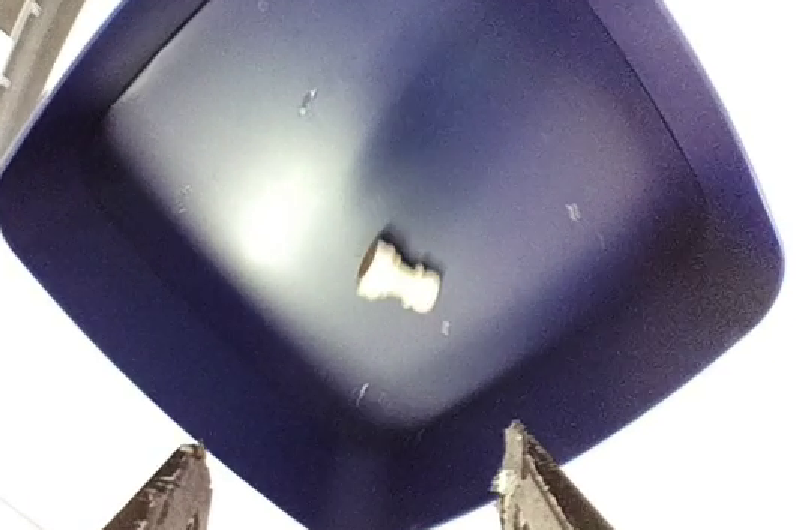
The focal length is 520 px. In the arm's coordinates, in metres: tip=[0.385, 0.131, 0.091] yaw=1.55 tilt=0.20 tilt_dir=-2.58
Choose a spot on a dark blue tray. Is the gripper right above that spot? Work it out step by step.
Dark blue tray: at (407, 42)
Going straight down, the gripper lands at: (379, 284)
Error right in the picture ≈ 0.009 m
Error up in the picture ≈ 0.080 m
Picture right, in the arm's axes = (cos(yaw), sin(yaw)) = (cos(1.55), sin(1.55)) = (0.021, 1.000)
Picture up, in the arm's axes = (-sin(yaw), cos(yaw)) = (-1.000, 0.021)
Move = error right · picture right + error up · picture up = 0.009 · (0.021, 1.000) + 0.080 · (-1.000, 0.021) = (-0.080, 0.011) m
New position = tip + move = (0.385, 0.131) + (-0.080, 0.011) = (0.305, 0.142) m
Distance to move = √((-0.080)² + 0.011²) = 0.081 m
Lined up (within 0.02 m)? 0.081 ≥ 0.02, so no
